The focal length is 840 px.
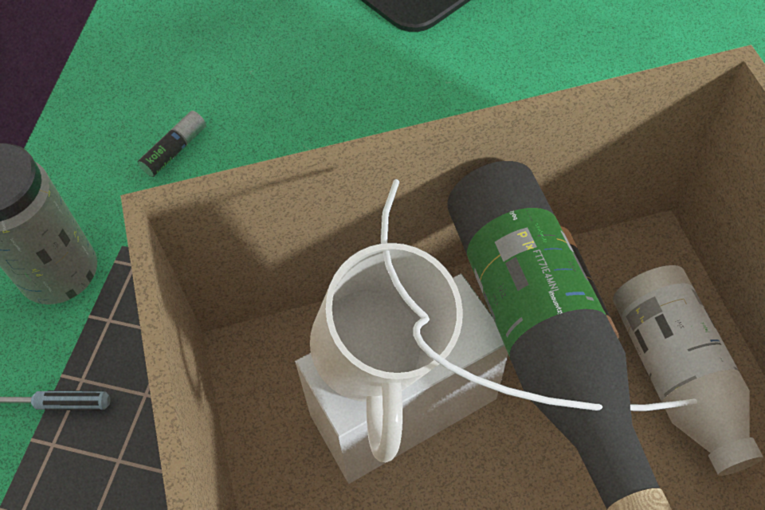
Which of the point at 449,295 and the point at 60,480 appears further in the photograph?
the point at 60,480

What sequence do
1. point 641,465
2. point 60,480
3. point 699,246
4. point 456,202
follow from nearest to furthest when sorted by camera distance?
1. point 641,465
2. point 456,202
3. point 60,480
4. point 699,246

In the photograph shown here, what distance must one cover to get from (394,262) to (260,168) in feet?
0.347

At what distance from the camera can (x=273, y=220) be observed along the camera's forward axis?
20.76 inches

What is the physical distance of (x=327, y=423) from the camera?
0.503 metres

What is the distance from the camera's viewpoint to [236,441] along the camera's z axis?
579 mm

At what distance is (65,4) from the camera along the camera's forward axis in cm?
122.6

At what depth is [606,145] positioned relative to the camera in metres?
0.562

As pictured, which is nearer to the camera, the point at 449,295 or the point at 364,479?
the point at 449,295

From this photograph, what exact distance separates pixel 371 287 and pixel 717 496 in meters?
0.273

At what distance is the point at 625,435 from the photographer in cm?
43.2

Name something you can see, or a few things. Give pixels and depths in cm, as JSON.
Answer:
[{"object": "screwdriver", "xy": [63, 400], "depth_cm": 58.7}]

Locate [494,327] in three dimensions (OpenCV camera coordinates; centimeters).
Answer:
(6.8, 4.4, 51.3)

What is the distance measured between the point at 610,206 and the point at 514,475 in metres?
0.215

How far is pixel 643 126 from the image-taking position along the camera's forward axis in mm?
555

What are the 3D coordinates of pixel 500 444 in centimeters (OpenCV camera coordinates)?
(8.0, 12.9, 57.4)

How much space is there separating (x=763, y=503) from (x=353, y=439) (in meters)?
0.277

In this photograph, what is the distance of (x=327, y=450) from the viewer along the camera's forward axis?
0.574 meters
